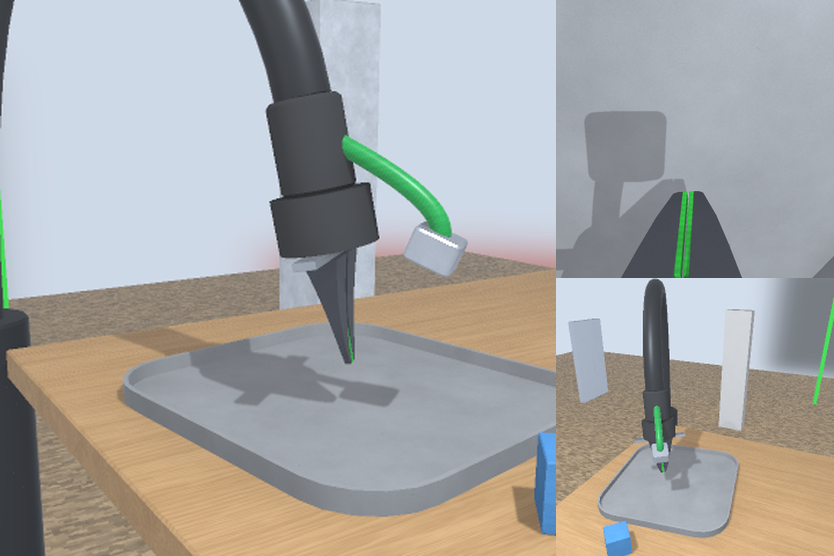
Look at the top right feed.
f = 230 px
| measured depth of the spot at [556, 190] | 146 millimetres |
| d_depth(the spot at [703, 153], the spot at [646, 9]) | 25 millimetres |
| the tray located at [711, 126] camera range | 121 millimetres |
| the spot at [567, 88] camera range | 120 millimetres |
| 3D dist the tray located at [711, 126] to the spot at [556, 190] | 103 millimetres |
| the spot at [587, 139] distance from lens | 130 millimetres |
| true distance the spot at [742, 133] to the spot at [604, 103] | 73 millimetres |
| the spot at [587, 139]–the spot at [646, 9] distance | 75 millimetres |
